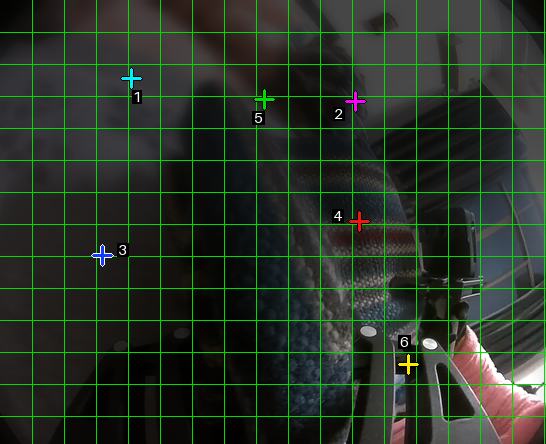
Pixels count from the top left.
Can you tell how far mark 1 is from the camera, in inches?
About 8.7 inches from the camera.

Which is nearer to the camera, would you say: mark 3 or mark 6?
That's mark 6.

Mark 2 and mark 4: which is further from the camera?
It's mark 2.

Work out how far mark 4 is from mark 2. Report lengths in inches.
I get 26.4 inches.

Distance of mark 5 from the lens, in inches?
The camera is 24.5 inches from mark 5.

